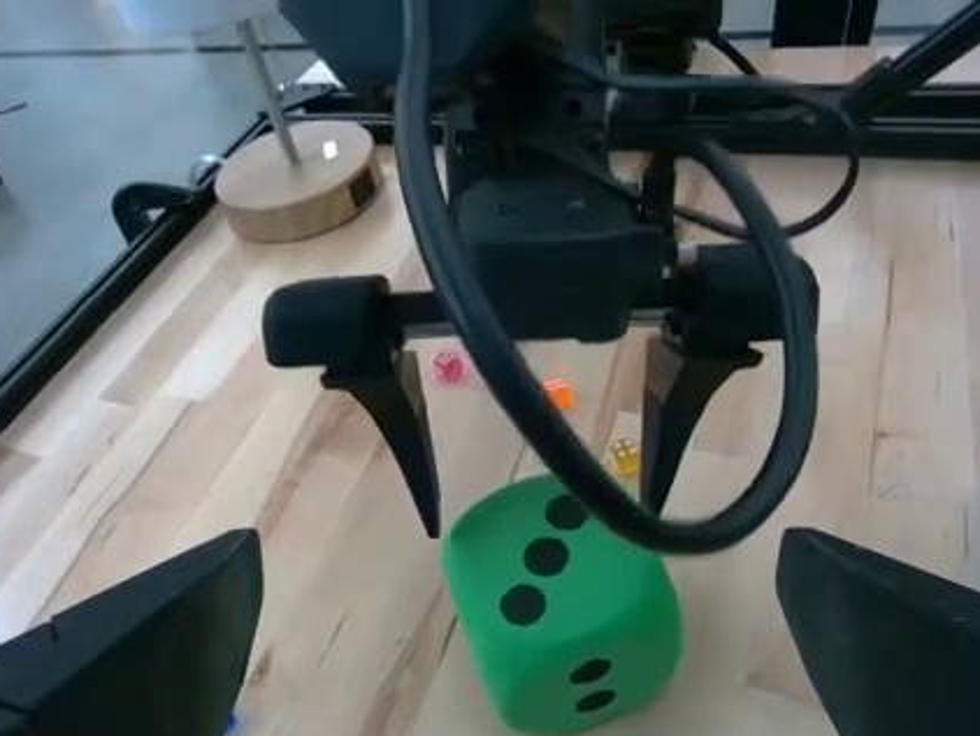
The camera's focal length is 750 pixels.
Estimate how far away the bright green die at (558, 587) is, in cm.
29.7
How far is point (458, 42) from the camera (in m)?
0.176
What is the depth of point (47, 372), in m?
0.548
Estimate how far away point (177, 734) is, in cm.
8.1
